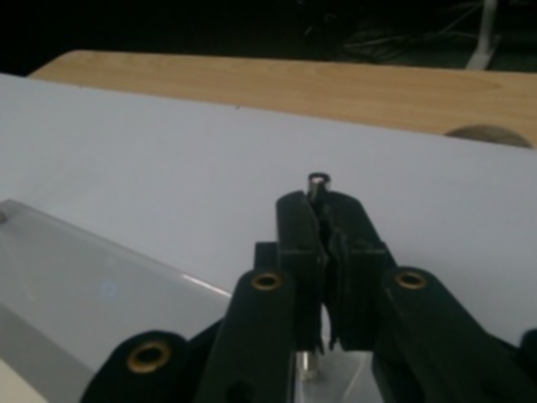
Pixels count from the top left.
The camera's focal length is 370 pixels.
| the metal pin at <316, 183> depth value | 10.4 cm |
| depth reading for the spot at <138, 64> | 41.3 cm |
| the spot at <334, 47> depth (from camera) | 155.1 cm |
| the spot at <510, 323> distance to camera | 11.8 cm |
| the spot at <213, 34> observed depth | 129.0 cm |
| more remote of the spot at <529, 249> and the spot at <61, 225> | The spot at <61, 225> |
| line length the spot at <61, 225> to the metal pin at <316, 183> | 17.5 cm |
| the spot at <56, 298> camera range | 17.7 cm |
